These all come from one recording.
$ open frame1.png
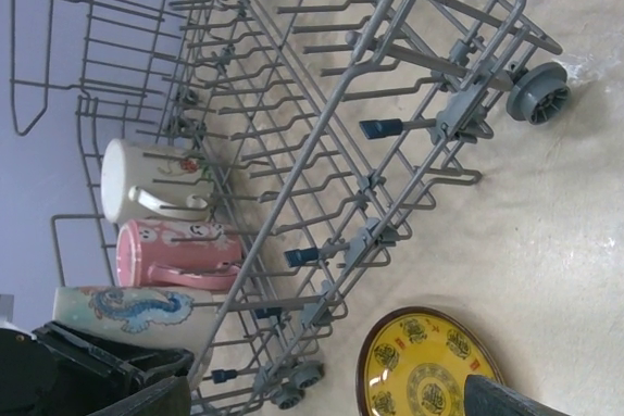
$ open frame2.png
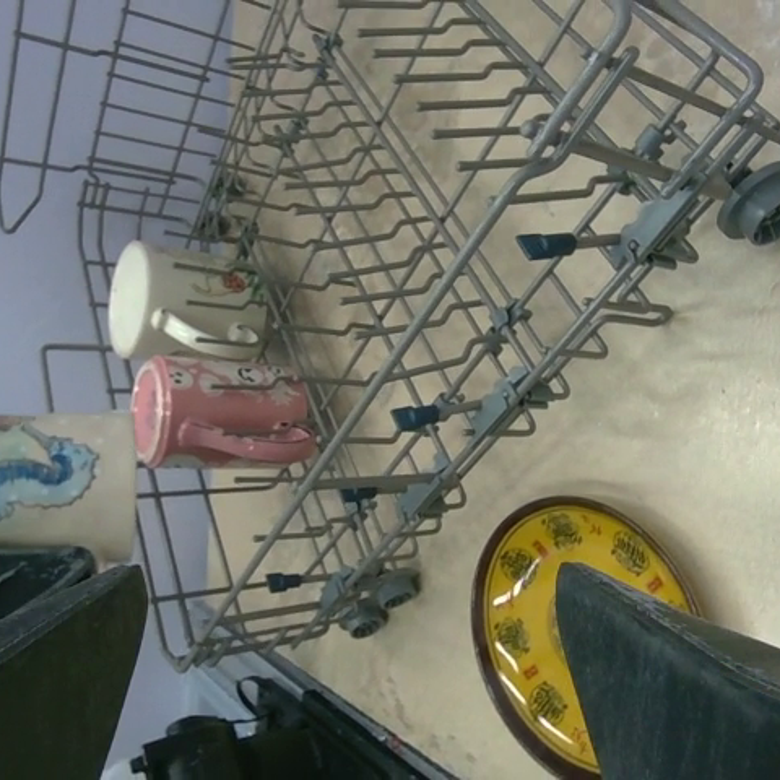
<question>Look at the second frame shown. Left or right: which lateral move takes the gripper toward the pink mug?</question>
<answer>Left</answer>
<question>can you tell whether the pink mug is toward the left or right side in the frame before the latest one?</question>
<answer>Left</answer>
